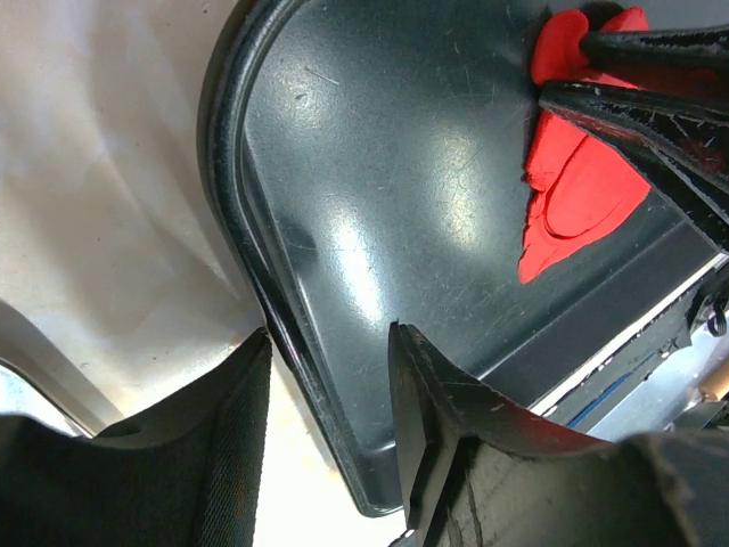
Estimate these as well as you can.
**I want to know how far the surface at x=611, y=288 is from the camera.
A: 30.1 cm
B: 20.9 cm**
A

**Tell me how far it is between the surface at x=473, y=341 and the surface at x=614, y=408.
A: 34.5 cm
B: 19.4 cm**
A

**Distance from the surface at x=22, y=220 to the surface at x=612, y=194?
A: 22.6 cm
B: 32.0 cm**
A

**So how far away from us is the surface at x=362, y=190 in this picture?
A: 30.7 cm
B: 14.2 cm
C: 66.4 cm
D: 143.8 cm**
B

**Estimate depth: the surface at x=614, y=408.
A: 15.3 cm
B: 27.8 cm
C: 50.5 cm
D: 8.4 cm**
C

